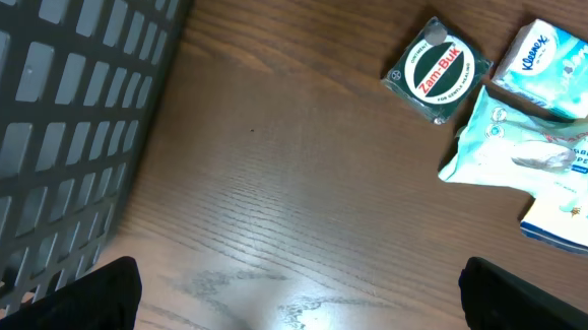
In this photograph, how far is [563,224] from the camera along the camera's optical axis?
279mm

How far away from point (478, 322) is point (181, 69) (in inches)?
11.60

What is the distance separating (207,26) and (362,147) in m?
0.177

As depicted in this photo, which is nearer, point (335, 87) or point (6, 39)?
point (6, 39)

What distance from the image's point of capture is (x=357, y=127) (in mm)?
296

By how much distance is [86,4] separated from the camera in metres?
0.155

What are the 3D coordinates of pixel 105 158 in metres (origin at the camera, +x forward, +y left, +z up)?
(0.229, 0.131, 0.004)

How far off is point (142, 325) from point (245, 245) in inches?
5.37

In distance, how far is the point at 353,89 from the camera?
0.293 meters

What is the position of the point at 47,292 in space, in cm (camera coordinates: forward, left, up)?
(22.1, 16.5, -8.5)

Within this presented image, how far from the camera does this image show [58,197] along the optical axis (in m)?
0.191

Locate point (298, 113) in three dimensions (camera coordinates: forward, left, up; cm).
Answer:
(29.9, -0.4, 4.7)

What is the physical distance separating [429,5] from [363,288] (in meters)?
0.262

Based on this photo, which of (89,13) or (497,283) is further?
(89,13)

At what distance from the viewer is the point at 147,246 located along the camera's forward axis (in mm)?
322

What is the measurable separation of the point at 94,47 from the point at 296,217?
20.6 cm

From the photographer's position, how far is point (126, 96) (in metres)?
0.227

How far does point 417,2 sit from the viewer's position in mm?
282

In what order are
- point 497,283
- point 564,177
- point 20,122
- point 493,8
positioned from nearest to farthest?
1. point 497,283
2. point 20,122
3. point 564,177
4. point 493,8

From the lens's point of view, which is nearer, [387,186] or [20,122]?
[20,122]

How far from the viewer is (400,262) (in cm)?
30.6

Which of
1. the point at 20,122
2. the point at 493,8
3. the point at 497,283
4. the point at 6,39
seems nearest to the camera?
the point at 497,283

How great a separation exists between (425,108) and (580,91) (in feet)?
0.392
